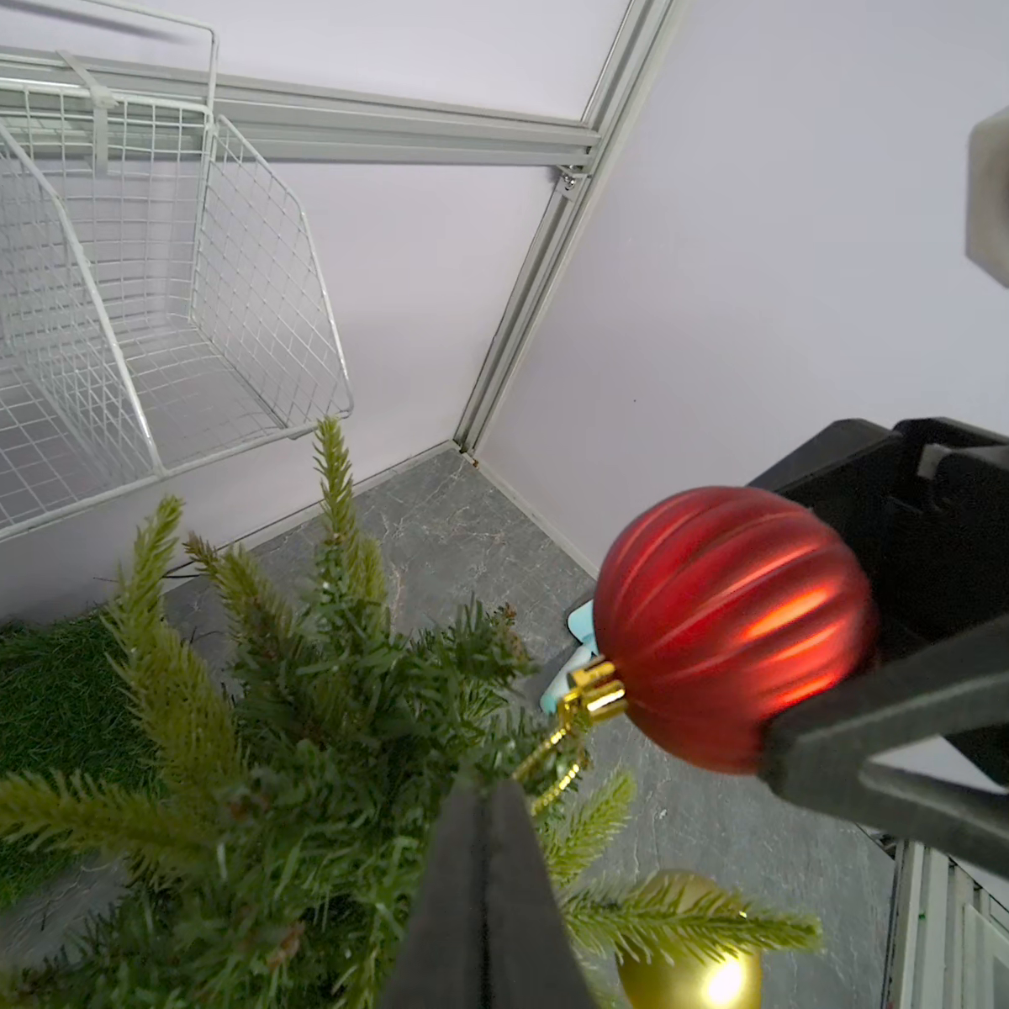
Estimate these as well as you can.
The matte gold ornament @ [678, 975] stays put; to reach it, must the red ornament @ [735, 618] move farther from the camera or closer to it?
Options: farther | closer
farther
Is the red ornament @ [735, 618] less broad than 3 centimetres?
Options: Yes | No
No
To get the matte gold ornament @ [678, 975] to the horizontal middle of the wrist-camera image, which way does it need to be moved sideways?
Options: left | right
left
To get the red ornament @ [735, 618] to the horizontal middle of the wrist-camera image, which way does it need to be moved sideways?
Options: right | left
left
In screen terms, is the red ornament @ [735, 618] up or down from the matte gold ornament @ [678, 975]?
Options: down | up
up
